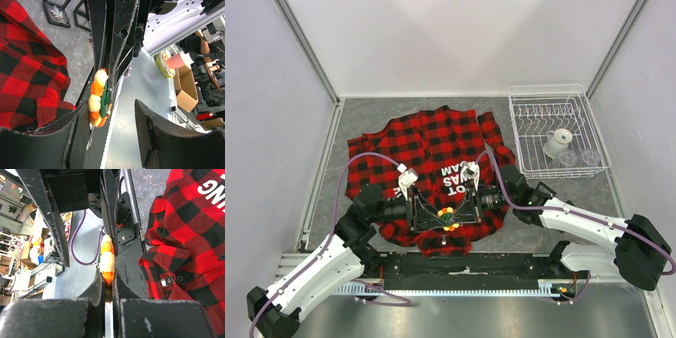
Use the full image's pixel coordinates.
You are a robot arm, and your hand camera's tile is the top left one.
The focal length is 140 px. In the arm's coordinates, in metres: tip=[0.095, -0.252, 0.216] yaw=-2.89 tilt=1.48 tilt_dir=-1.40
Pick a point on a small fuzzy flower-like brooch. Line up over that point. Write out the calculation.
Small fuzzy flower-like brooch: at (97, 99)
Spot straight below the gripper: (106, 105)
Gap right in the picture: about -0.016 m
Gap up in the picture: about 0.001 m
Picture right, in the arm's axes = (cos(yaw), sin(yaw)) = (cos(-2.89), sin(-2.89)) = (-0.969, -0.249)
Picture up, in the arm's axes = (-sin(yaw), cos(yaw)) = (0.249, -0.969)
Move = gap right * picture right + gap up * picture up = -0.016 * (-0.969, -0.249) + 0.001 * (0.249, -0.969) = (0.016, 0.003) m
Goal = tip + move = (0.095, -0.252) + (0.016, 0.003) = (0.111, -0.249) m
Distance to move = sqrt(0.016^2 + 0.003^2) = 0.016 m
Lined up already (within 0.02 m)? 0.016 < 0.02, so yes
